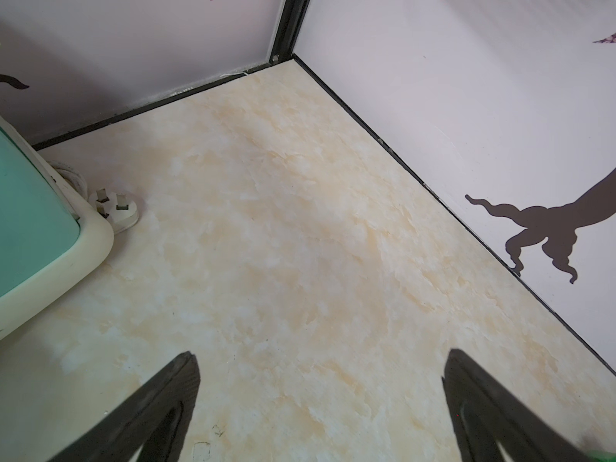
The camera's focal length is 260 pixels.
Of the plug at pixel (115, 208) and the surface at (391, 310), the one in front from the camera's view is the plug at pixel (115, 208).
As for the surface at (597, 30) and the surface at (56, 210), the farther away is the surface at (597, 30).
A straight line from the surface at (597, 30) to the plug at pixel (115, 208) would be 58.4 centimetres long.
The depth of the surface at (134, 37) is 30.3 centimetres.
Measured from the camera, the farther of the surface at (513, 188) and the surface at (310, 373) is the surface at (513, 188).
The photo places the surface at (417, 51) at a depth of 41.2 centimetres.
